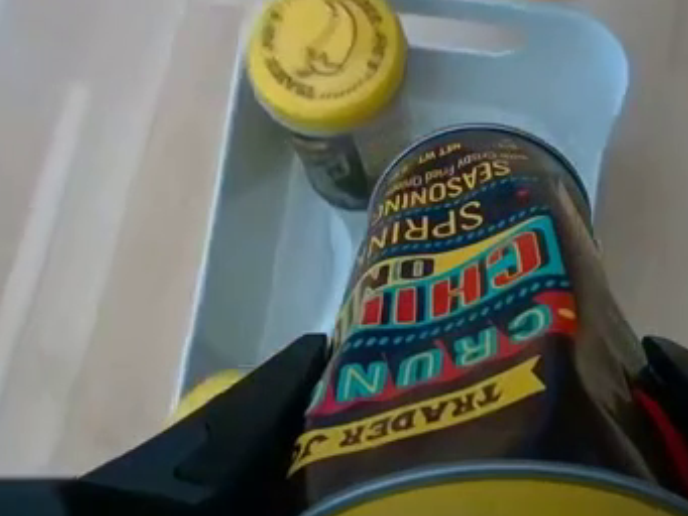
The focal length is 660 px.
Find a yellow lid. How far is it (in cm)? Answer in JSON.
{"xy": [329, 47], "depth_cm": 19.6}
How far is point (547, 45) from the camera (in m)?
0.252
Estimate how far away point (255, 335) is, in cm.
27.6
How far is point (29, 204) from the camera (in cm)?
30.7
